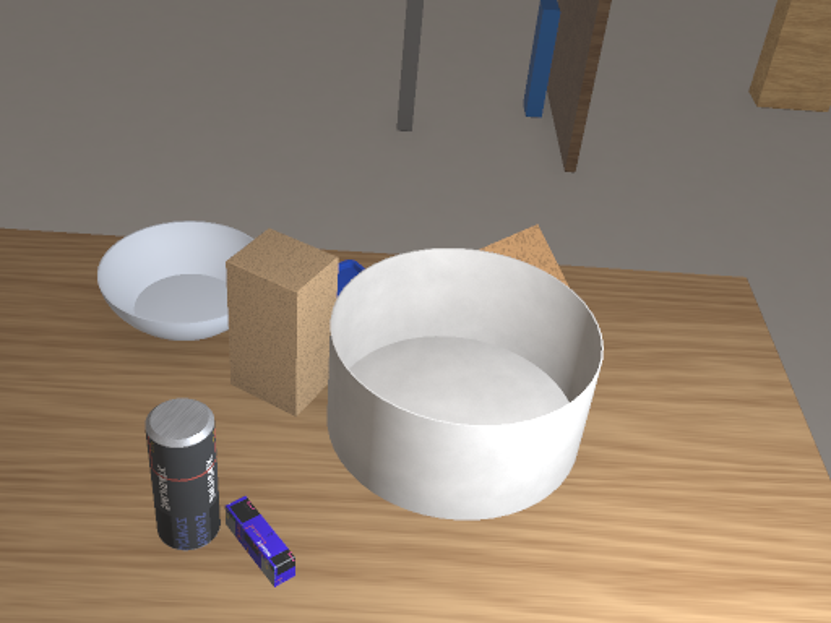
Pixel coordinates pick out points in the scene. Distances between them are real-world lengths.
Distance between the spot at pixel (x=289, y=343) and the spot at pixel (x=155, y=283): 10.2 inches
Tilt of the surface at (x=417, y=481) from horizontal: 90 deg
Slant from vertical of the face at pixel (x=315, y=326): 0 deg
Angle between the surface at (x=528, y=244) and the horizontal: 39 deg
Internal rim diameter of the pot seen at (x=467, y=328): 9.7 inches
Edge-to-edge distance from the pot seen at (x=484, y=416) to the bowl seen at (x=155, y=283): 4.1 inches
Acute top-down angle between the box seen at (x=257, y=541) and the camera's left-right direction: 52 deg
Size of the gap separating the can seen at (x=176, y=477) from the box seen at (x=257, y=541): 0.2 inches
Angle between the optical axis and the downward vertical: 51 deg
